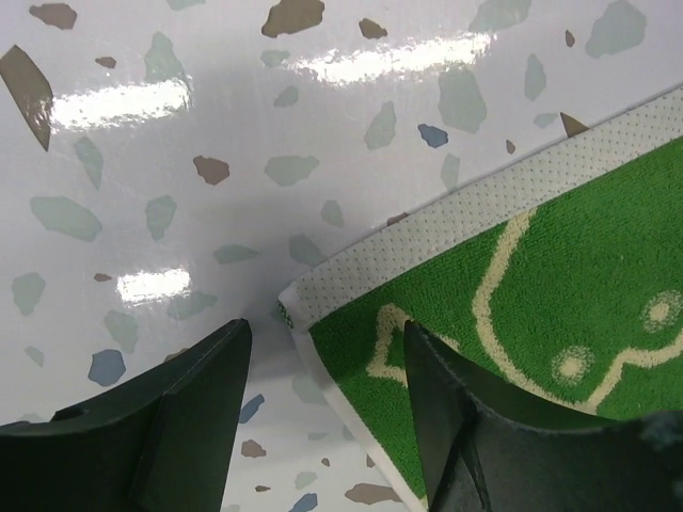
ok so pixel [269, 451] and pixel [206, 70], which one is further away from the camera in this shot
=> pixel [269, 451]
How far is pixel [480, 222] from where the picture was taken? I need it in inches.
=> approx. 6.0 in
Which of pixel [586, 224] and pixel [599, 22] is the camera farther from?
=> pixel [586, 224]
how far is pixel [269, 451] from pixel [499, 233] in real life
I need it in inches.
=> approx. 5.0 in
